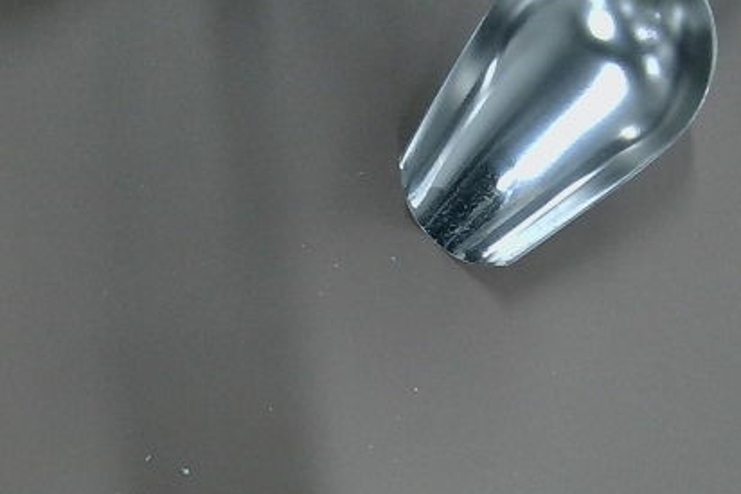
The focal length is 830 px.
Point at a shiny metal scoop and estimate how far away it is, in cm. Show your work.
Position in the image: (580, 76)
Edges: (495, 6), (650, 161)
Size in pixels = sqrt((650 - 495)^2 + (161 - 6)^2) = 219 px
True size: about 9.4 cm
Distance = focal length * true size / size in pixels = 830 * 9.4 / 219 = 35.6 cm
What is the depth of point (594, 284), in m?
0.387
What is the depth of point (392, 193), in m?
0.392
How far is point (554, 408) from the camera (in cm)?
39.0
